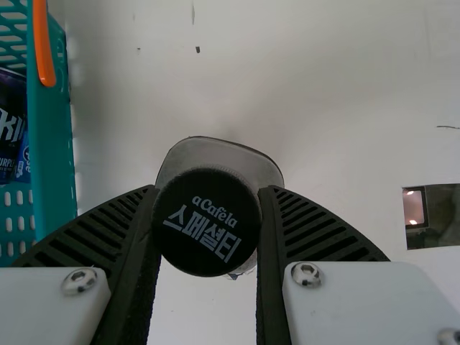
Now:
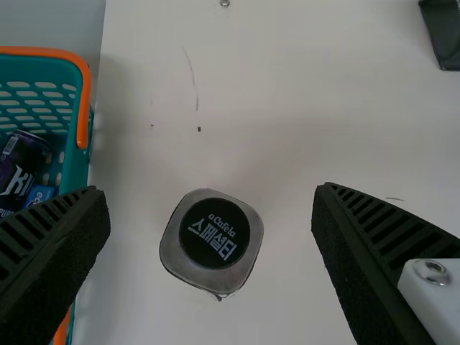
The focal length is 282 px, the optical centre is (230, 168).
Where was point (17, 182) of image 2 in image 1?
[6, 127]
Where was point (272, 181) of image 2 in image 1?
[290, 112]
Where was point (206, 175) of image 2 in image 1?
[209, 109]
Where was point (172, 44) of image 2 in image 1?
out of view
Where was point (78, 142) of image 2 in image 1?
[42, 80]
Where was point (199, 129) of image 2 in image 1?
[198, 49]
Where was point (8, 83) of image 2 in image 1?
out of view
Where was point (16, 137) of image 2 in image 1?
out of view
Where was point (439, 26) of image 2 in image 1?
out of view
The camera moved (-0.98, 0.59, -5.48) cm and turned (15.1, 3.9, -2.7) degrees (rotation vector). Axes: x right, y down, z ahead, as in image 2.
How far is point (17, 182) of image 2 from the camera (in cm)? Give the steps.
In image 1: (6, 127)
Lens distortion: small
Corrected for the turn = (6, 127) rotated by (-15.1, -3.9, 2.7) degrees = (-24, 190)
Parallax in x = -24 - 17 = -41 px
Pixels from centre = -24 - 230 = -254 px
Depth = (focal length * move right - pixels from centre * move ahead) / parallax = (282 * (-0.98) - (-254) * (-5.48)) / (-41) = (-276.36 - 1391.92) / (-41) = -1668.28 / (-41) = 40.7 cm
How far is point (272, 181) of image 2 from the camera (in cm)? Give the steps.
In image 1: (290, 112)
Lens distortion: small
Corrected for the turn = (290, 112) rotated by (-15.1, -3.9, 2.7) degrees = (270, 190)
Parallax in y = 190 - 181 = 9 px, too small to triangulate
Depth ~ 33.5 cm
